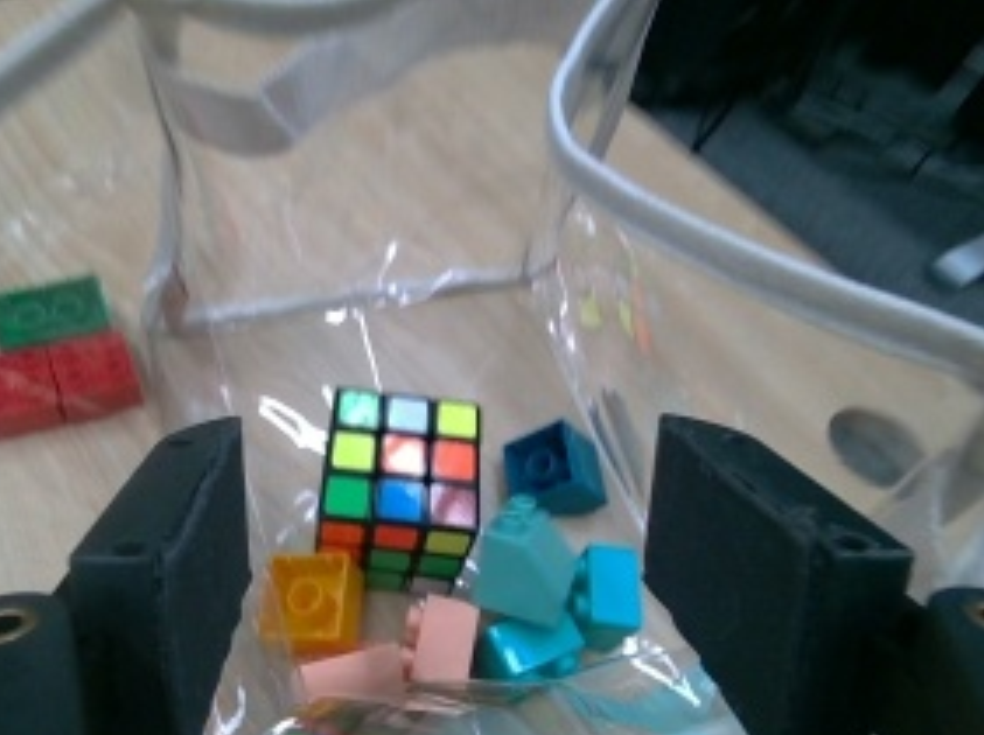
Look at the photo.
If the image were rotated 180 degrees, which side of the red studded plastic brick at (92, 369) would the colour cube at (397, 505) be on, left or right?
Left.
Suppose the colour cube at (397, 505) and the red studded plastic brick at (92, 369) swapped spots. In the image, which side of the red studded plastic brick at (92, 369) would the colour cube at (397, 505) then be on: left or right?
Left.
